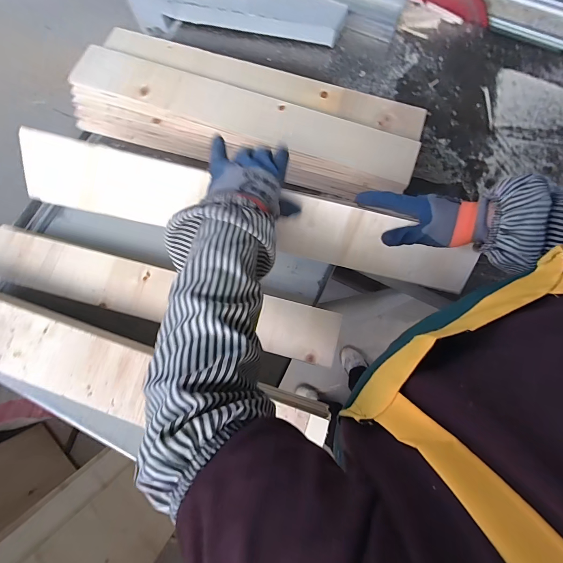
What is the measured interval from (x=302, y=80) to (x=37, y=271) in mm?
614

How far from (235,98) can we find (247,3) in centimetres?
29.7

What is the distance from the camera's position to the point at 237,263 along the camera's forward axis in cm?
30.4

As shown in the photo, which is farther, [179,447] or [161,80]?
[161,80]

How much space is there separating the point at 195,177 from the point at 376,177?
315 millimetres

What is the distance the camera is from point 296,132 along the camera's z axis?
0.56 meters

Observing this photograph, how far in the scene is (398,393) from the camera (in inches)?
9.27

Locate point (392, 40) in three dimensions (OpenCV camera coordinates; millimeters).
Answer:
(256, -557, 721)

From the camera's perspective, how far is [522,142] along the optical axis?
656 millimetres

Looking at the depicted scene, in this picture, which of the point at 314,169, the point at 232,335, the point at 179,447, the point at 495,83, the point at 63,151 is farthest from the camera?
the point at 495,83

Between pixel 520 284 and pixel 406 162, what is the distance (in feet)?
1.11

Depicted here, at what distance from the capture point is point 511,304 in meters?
0.26

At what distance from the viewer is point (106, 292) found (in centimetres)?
54.8

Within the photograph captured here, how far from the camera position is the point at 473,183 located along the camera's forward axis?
2.083 feet

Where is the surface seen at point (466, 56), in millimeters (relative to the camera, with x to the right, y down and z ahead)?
(418, -510, 708)

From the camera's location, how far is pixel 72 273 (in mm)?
554

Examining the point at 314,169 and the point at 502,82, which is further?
the point at 502,82

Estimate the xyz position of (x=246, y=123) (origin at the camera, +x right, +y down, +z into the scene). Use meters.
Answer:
(-0.065, -0.287, 0.569)

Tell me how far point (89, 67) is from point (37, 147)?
0.30 metres

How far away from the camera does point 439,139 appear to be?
66.0 cm

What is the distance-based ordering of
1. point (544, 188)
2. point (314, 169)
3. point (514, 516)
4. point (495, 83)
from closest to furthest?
point (514, 516) → point (544, 188) → point (314, 169) → point (495, 83)

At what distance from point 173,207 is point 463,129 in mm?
622
